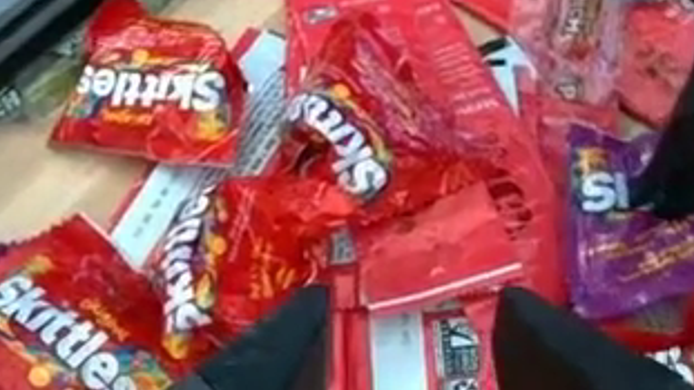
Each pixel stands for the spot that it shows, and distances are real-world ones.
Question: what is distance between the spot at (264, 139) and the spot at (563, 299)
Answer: Roughly 11.6 centimetres in a straight line.

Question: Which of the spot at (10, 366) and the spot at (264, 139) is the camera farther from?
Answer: The spot at (264, 139), by depth.

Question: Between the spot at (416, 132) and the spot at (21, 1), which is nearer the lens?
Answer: That would be the spot at (416, 132).

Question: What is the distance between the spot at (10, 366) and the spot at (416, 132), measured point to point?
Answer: ~13.9 centimetres

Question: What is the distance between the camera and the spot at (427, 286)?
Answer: Close to 22.1 centimetres.

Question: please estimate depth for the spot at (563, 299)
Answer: Around 22.0 centimetres.

